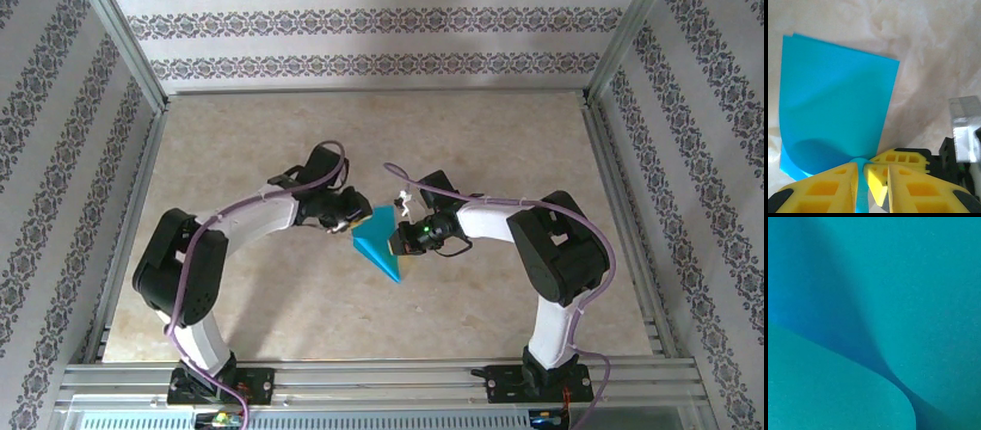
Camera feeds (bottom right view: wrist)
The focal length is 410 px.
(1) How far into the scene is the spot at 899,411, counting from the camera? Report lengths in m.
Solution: Around 0.10 m
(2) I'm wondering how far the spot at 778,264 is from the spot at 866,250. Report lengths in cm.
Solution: Around 3 cm
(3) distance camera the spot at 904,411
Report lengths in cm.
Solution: Around 9 cm
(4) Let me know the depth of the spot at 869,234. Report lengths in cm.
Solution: Around 9 cm
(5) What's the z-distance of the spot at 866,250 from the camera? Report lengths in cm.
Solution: Around 10 cm
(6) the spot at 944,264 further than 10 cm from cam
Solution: No
